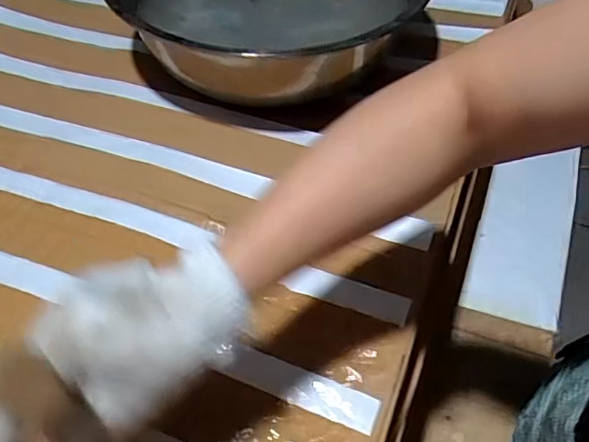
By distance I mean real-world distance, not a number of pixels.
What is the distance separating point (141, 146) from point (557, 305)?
2.187ft

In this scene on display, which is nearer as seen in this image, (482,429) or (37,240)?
(37,240)

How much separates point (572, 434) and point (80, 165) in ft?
1.669

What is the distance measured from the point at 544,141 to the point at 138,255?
1.129ft

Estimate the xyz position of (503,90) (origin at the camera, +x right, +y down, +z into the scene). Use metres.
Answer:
(0.112, -0.069, 0.288)

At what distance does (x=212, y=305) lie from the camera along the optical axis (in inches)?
11.14

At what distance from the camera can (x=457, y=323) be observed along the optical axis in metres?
0.744

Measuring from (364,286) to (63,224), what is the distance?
28.9 centimetres

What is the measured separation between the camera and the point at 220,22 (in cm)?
63.0

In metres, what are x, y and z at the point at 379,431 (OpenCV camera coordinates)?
(0.064, 0.157, 0.390)

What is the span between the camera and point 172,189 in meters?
0.529

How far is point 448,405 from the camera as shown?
671 mm

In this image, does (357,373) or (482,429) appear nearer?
(357,373)

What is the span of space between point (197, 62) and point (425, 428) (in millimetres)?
497

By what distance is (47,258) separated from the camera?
0.484 meters

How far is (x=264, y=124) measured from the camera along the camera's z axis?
58.8cm

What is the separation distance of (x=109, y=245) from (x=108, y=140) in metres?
0.143

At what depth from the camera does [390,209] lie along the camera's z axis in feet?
1.011

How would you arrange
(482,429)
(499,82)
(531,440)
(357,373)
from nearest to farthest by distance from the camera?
1. (499,82)
2. (357,373)
3. (531,440)
4. (482,429)

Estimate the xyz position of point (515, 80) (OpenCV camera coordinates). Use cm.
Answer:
(11.7, -7.4, 28.5)

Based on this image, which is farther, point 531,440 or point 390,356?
point 531,440

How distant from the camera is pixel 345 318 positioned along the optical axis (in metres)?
0.445

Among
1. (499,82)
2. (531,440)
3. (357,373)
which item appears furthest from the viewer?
(531,440)
